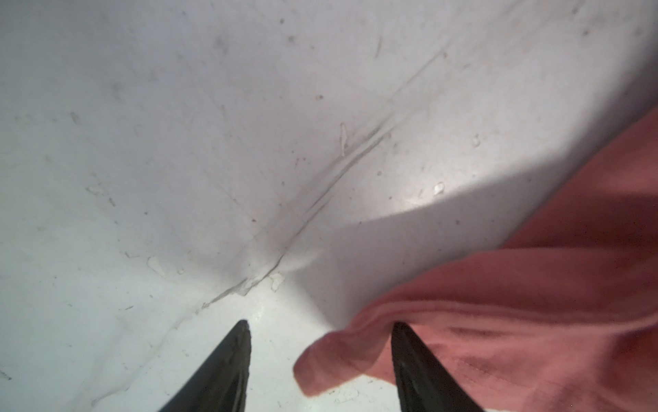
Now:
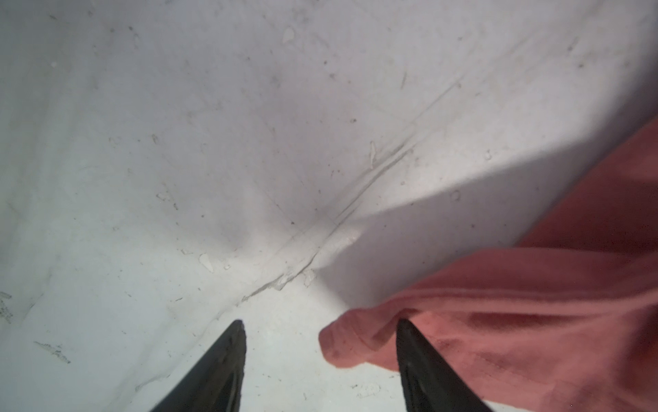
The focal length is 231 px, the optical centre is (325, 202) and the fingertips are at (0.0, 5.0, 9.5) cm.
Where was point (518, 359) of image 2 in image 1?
[502, 363]
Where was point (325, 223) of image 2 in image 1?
[291, 220]
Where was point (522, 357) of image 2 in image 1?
[507, 360]
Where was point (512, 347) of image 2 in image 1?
[497, 350]
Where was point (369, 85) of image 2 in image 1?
[337, 52]
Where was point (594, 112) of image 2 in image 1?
[598, 91]
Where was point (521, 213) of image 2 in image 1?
[511, 207]
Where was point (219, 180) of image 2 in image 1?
[161, 170]
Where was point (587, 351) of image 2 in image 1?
[572, 350]
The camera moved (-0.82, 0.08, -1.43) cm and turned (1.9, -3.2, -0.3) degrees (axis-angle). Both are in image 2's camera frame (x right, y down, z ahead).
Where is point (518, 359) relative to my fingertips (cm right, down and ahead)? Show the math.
In image 1: (502, 363)
Lens distortion: small
Corrected for the turn = (502, 363) rotated by (-1.9, 3.2, 0.3) degrees = (527, 384)
Disparity in y = 384 - 359 = 25 px
Pixels from centre = 384 - 202 = 182 px
Depth = (focal length * move down - pixels from centre * move ahead) / disparity = (231 * 0.08 - 182 * (-1.43)) / 25 = (18.48 - (-260.26)) / 25 = 278.74 / 25 = 11.1 cm
Right of the camera ≈ 9.3 cm
Down from the camera ≈ 7.1 cm
From the fingertips = (right, down, depth) - fingertips = (9.3, 7.1, 11.1) - (0.0, 5.0, 9.5) = (9.3, 2.1, 1.6) cm
Between the fingers? no
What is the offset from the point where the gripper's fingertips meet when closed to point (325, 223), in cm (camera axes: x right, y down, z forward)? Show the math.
In image 1: (291, 220)
Lens distortion: small
Corrected for the turn = (291, 220) rotated by (-1.9, 3.2, 0.3) degrees = (304, 227)
Disparity in x = 304 - 325 = -21 px
Pixels from centre = 304 - 325 = -21 px
Depth = (focal length * move right - pixels from centre * move ahead) / disparity = (231 * (-0.82) - (-21) * (-1.43)) / (-21) = (-189.42 - 30.03) / (-21) = -219.45 / (-21) = 10.4 cm
Right of the camera = (x - centre x) * depth / focal length = (325 - 325) * 10.4 / 231 = 0.0 cm
Down from the camera = (y - centre y) * depth / focal length = (223 - 202) * 10.4 / 231 = 0.9 cm
From the fingertips = (right, down, depth) - fingertips = (0.0, 0.9, 10.4) - (0.0, 5.0, 9.5) = (0.0, -4.1, 0.9) cm
Between the fingers? no
